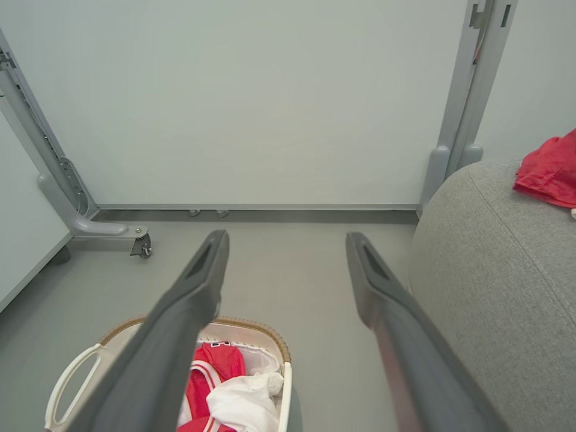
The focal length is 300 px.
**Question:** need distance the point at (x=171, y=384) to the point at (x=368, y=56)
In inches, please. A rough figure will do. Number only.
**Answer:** 27

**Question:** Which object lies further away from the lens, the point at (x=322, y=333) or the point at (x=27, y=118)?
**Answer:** point at (x=27, y=118)

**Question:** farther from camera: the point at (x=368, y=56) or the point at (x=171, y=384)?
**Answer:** point at (x=368, y=56)

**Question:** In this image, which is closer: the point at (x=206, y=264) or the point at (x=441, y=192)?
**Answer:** point at (x=206, y=264)

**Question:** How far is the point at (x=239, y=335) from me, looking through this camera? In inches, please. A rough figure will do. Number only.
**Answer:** 18

